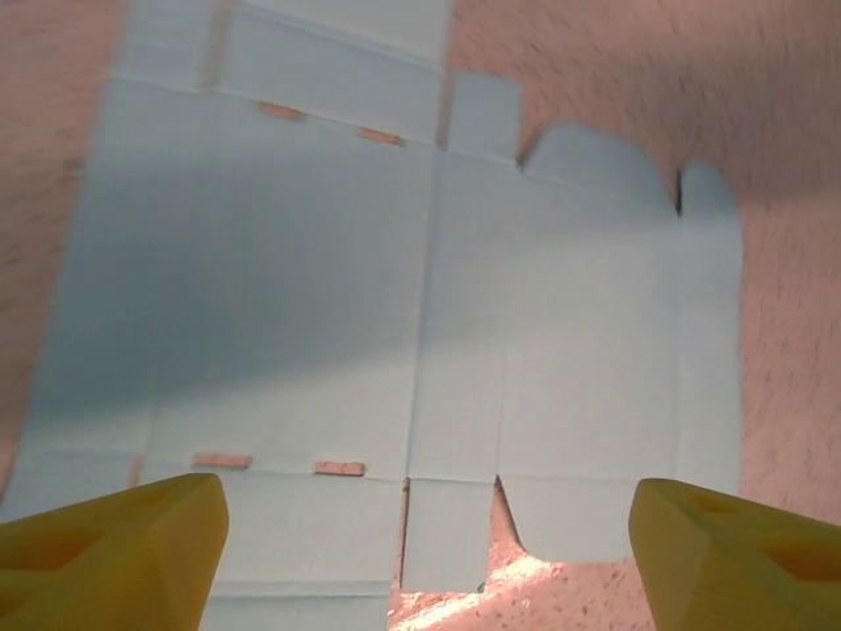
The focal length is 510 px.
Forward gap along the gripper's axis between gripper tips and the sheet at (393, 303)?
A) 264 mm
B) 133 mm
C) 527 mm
B
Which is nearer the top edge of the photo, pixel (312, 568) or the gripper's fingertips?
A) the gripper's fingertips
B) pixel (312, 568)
A
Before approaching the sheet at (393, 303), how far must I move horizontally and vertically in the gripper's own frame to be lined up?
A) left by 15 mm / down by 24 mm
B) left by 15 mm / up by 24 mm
A
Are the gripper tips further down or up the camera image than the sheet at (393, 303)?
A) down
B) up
A
